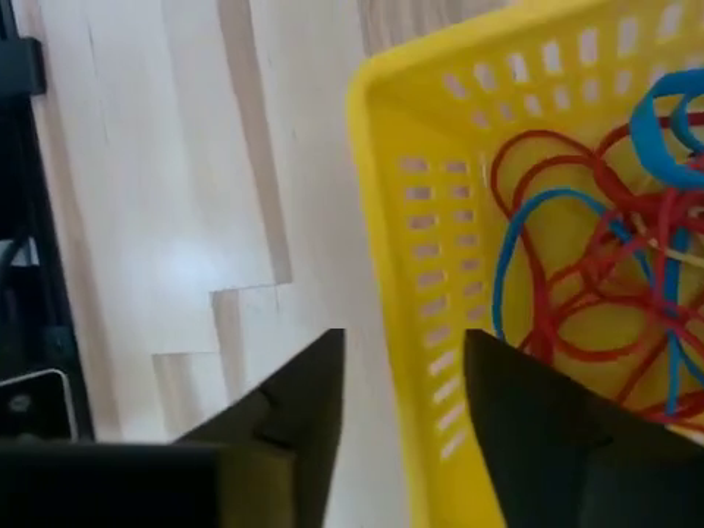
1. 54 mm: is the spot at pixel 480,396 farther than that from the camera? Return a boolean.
True
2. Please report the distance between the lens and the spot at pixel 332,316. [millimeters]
178 mm.
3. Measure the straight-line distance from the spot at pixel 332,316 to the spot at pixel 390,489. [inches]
2.7 in.
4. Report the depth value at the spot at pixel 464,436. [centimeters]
11.9 cm.
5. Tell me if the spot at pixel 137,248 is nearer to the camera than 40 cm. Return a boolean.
True
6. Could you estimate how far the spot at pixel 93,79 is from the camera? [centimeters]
22.2 cm.
